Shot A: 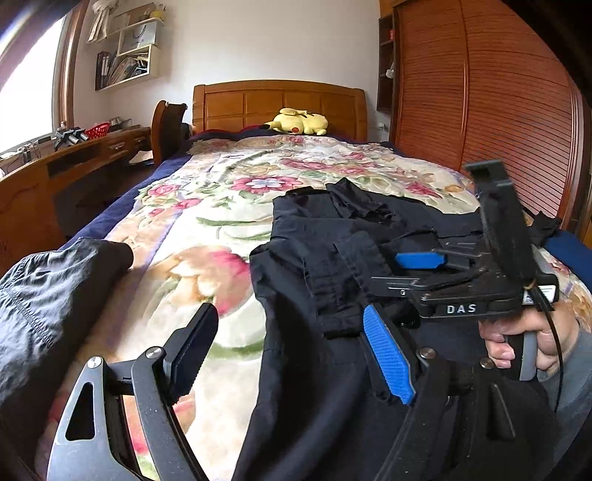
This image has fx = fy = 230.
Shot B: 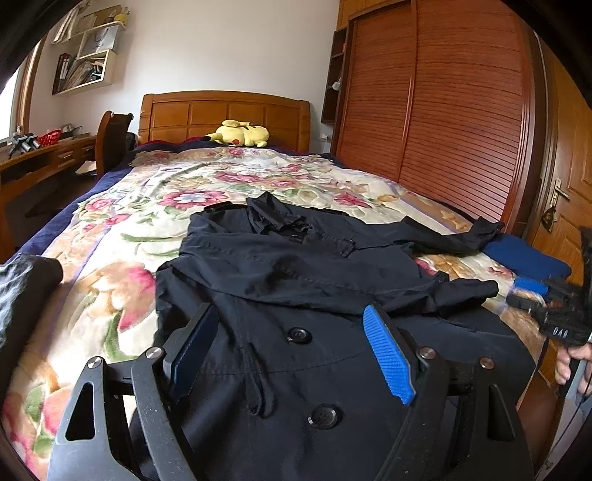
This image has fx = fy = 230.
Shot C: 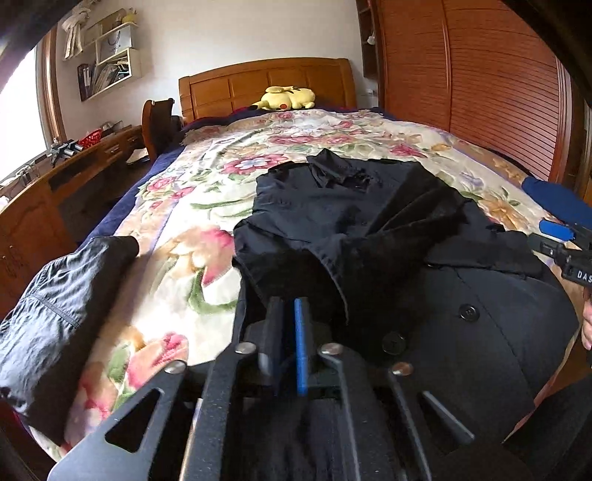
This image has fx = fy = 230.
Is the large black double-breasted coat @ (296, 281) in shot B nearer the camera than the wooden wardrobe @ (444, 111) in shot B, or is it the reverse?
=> Looks like the large black double-breasted coat.
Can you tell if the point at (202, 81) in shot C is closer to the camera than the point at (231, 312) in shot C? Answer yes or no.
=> No
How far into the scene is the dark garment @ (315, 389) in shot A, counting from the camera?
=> Estimated at 14.8 cm.
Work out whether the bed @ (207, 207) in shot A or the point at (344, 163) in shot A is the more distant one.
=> Probably the point at (344, 163) in shot A.
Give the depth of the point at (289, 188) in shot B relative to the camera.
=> Approximately 79.0 cm.
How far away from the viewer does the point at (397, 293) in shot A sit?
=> Maybe 16.4 cm.
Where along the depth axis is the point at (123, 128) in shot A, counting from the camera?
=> About 131.9 cm.
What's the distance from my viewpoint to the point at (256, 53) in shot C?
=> 128.1 cm, roughly.
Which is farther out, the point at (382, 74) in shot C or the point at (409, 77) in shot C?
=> The farther one is the point at (382, 74) in shot C.
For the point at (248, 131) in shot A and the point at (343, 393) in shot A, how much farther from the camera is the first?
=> 121.4 cm farther.
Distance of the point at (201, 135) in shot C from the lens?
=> Looks like 118.4 cm.
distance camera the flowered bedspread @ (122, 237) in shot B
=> Roughly 36.4 cm.
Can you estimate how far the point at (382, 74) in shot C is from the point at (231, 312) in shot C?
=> Approximately 176.6 cm.
